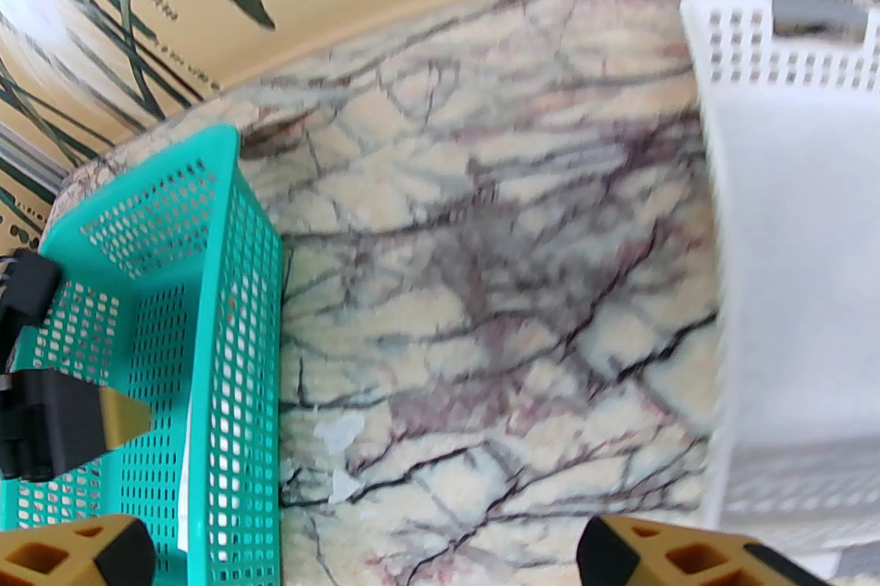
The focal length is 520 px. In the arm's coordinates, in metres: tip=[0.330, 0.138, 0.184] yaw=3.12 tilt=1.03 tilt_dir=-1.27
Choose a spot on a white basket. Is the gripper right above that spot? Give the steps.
White basket: at (785, 167)
Going straight down, the gripper lands at: (540, 498)
Gap right in the picture ≈ 0.189 m
Gap up in the picture ≈ 0.157 m
Picture right, in the arm's axes = (cos(yaw), sin(yaw)) = (cos(3.12), sin(3.12)) = (-1.000, 0.022)
Picture up, in the arm's axes = (-sin(yaw), cos(yaw)) = (-0.022, -1.000)
Move = gap right × picture right + gap up × picture up = 0.189 × (-1.000, 0.022) + 0.157 × (-0.022, -1.000) = (-0.192, -0.153) m
Goal = tip + move = (0.330, 0.138) + (-0.192, -0.153) = (0.138, -0.015) m
Distance to move = √((-0.192)² + (-0.153)²) = 0.246 m
Lined up (within 0.02 m)? 0.246 ≥ 0.02, so no
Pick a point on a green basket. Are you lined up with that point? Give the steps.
Green basket: at (167, 304)
Going straight down, the gripper lands at: (540, 498)
Gap right in the picture ≈ -0.302 m
Gap up in the picture ≈ 0.168 m
Picture right, in the arm's axes = (cos(yaw), sin(yaw)) = (cos(3.12), sin(3.12)) = (-1.000, 0.022)
Picture up, in the arm's axes = (-sin(yaw), cos(yaw)) = (-0.022, -1.000)
Move = gap right × picture right + gap up × picture up = -0.302 × (-1.000, 0.022) + 0.168 × (-0.022, -1.000) = (0.298, -0.175) m
Goal = tip + move = (0.330, 0.138) + (0.298, -0.175) = (0.628, -0.037) m
Distance to move = √(0.298² + (-0.175)²) = 0.346 m
Lined up (within 0.02 m)? 0.346 ≥ 0.02, so no
